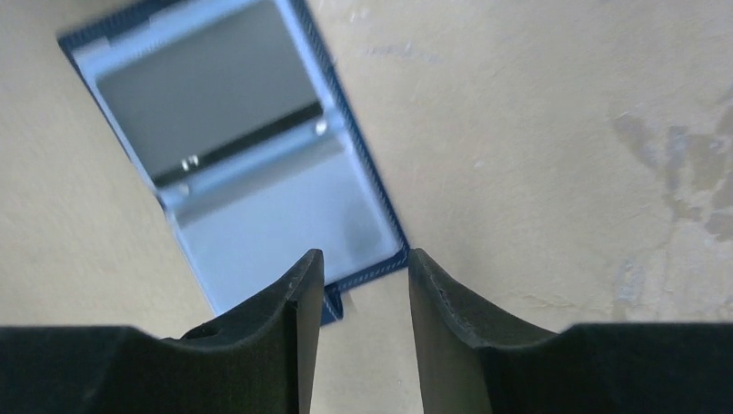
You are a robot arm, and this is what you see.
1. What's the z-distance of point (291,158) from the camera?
7.3 inches
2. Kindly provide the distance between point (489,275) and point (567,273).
1.6 inches
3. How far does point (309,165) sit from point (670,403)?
6.6 inches
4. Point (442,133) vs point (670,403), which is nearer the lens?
point (670,403)
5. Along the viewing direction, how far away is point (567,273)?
7.9 inches
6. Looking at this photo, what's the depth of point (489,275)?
7.9 inches
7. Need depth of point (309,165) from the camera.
7.4 inches
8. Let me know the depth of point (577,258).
7.9 inches
